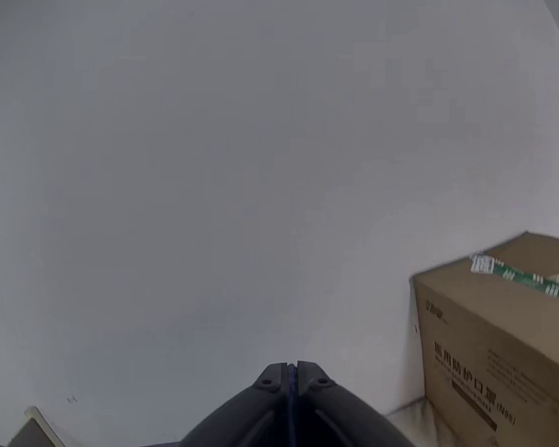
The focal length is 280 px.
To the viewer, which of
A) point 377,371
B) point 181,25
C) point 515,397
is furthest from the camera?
point 377,371

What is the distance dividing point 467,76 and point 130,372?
4.703ft

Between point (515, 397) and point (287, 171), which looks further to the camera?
point (287, 171)

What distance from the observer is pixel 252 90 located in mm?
688

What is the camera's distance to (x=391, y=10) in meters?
0.68

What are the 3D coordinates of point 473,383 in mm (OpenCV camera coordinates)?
(471, 378, 503)

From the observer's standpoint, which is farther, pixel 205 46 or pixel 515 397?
pixel 205 46

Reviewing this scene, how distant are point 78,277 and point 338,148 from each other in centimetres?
81.8

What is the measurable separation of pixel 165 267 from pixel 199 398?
0.43 metres

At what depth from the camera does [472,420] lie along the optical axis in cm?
50.0

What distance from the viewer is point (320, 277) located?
2.439 feet

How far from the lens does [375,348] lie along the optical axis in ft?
2.55

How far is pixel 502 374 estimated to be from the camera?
1.299ft

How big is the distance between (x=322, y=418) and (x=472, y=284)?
724 mm

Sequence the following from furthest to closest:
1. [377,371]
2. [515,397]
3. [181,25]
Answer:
1. [377,371]
2. [181,25]
3. [515,397]

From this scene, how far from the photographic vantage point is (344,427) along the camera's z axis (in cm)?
6.1

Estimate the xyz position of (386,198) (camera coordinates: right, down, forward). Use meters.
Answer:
(0.289, -0.072, 0.736)

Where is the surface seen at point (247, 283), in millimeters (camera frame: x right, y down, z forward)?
(-85, 158, 730)

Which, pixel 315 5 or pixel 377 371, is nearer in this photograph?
pixel 315 5

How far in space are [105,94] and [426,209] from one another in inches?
38.27

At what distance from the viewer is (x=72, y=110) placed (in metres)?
0.65

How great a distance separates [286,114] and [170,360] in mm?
760

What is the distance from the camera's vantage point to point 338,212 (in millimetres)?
732
